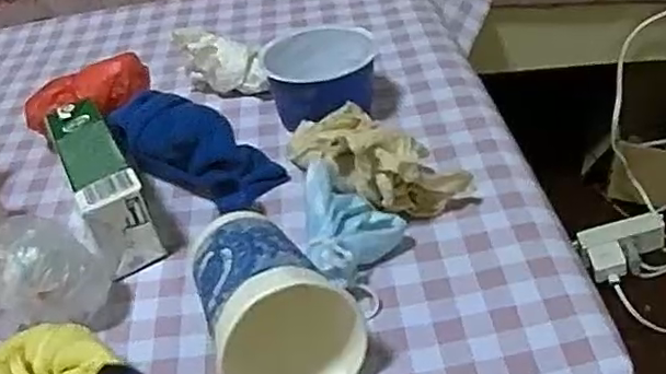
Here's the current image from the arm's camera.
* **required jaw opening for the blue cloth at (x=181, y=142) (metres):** 0.053
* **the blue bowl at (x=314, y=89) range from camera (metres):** 0.436
